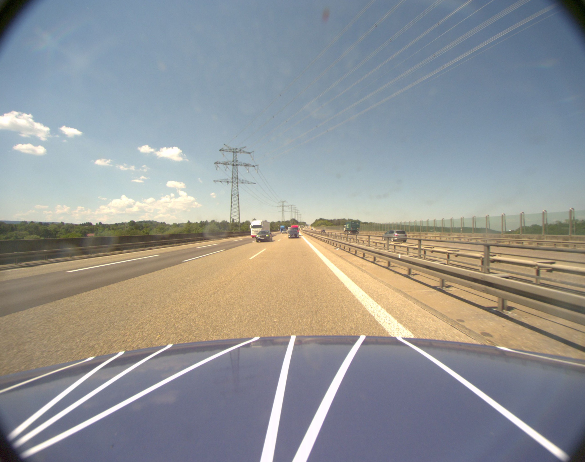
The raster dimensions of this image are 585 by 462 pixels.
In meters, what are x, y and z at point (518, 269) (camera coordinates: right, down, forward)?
(5.36, 0.87, 4.89)

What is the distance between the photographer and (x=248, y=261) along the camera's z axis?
11353 mm

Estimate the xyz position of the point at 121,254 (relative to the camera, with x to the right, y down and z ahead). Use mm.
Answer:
(-13947, 1717, 16675)

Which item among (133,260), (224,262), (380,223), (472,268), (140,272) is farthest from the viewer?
(380,223)

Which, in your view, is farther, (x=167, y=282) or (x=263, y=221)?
(x=263, y=221)

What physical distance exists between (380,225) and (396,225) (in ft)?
32.8

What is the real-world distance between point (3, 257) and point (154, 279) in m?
9.66

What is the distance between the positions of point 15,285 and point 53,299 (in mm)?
3858

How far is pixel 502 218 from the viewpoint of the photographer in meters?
24.6

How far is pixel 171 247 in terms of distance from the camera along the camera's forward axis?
2324 centimetres

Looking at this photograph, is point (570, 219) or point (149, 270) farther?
point (570, 219)

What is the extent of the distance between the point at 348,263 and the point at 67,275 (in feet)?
40.8

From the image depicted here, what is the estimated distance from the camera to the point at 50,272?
9882 mm

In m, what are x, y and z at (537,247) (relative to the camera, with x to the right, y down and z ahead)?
(24.30, 1.37, 20.44)

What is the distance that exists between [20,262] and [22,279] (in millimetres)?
5757

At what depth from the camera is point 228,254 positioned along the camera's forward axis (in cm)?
1480

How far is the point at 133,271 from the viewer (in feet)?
30.6

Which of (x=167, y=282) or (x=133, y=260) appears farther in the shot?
(x=133, y=260)

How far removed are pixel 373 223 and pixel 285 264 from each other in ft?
206

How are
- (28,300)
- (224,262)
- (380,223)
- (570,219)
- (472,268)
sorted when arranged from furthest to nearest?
(380,223) → (570,219) → (224,262) → (472,268) → (28,300)

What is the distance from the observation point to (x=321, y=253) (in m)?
13.8

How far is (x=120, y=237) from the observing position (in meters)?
18.6

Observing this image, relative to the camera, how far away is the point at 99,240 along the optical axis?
1663 cm
